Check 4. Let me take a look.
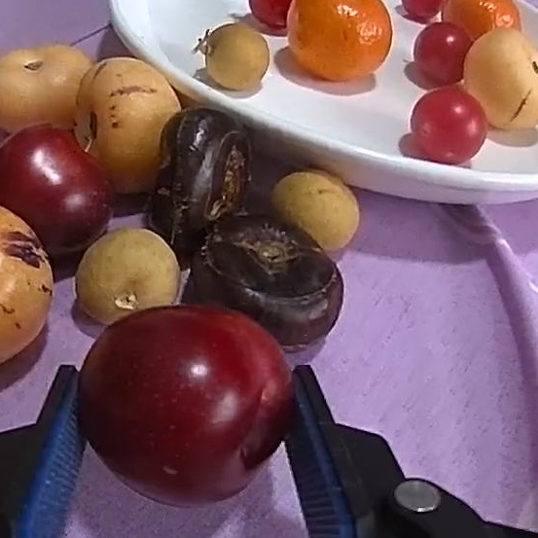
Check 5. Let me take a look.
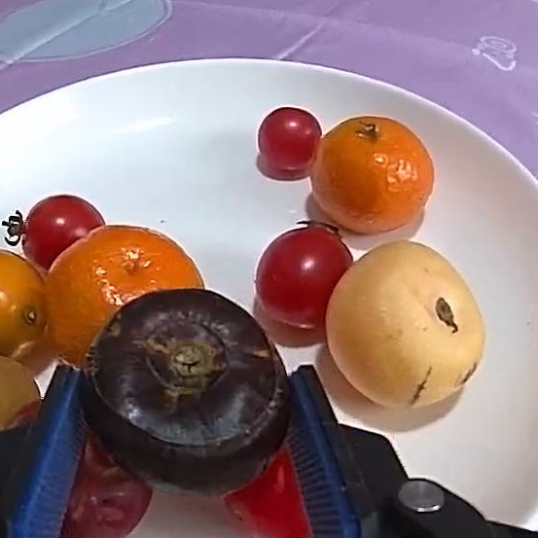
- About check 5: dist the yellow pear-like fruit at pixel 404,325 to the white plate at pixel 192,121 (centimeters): 16.3
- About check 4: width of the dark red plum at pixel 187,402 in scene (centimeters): 4.0
